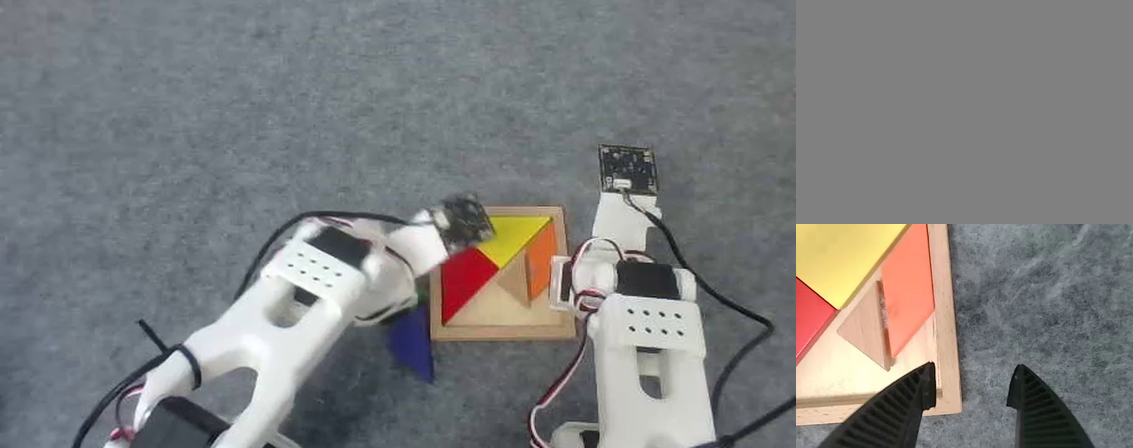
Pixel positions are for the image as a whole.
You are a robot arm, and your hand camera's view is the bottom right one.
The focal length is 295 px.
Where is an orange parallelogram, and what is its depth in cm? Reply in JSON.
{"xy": [910, 289], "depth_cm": 16.0}
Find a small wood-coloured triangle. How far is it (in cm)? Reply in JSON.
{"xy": [868, 329], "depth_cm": 16.4}
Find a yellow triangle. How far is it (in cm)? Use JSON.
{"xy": [832, 242], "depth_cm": 15.7}
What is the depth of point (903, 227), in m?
0.15
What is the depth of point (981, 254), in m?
0.16
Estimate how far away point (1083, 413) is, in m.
0.17
